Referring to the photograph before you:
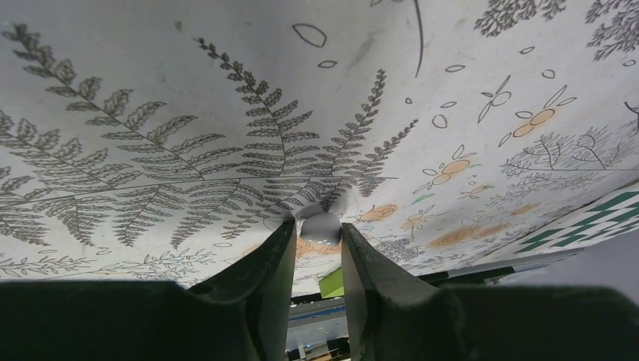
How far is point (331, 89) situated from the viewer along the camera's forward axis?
0.083 m

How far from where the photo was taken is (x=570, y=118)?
13.1 centimetres

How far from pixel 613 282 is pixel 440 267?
46.5 cm

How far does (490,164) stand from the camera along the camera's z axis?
0.149 metres

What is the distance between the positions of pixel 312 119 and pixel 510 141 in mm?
92

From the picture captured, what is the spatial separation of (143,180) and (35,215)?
0.035 metres

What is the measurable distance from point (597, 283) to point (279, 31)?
780 mm

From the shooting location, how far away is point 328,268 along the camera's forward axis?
0.767 ft

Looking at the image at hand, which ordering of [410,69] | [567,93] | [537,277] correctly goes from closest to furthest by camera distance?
1. [410,69]
2. [567,93]
3. [537,277]

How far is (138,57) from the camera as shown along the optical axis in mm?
62

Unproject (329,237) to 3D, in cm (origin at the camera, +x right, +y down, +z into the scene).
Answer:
(0.4, 2.4, 14.4)

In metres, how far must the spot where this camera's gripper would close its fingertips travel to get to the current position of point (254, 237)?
0.030

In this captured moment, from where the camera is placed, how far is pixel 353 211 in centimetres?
15.5

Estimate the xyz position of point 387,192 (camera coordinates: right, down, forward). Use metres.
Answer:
(0.030, 0.004, 0.147)

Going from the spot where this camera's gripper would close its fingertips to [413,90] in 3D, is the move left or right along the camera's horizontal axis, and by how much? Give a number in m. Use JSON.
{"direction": "right", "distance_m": 0.028}

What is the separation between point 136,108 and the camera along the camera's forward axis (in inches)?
2.84

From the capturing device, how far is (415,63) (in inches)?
3.26

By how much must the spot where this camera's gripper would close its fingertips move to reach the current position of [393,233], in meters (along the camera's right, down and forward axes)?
(0.047, 0.012, 0.052)

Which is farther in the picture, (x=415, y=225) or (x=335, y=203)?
(x=415, y=225)

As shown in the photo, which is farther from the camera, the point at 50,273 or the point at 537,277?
the point at 537,277

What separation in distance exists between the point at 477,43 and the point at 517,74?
0.025 meters

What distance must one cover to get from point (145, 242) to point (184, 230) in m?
0.017

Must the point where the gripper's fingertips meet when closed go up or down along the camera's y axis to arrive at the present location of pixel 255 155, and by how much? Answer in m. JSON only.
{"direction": "up", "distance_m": 0.027}

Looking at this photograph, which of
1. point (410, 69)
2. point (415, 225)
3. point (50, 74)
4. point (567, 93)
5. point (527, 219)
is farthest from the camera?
point (527, 219)

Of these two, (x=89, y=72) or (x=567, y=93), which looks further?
(x=567, y=93)

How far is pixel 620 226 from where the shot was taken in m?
0.443

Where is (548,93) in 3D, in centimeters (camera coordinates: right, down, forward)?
(7.9, -3.1, 11.1)
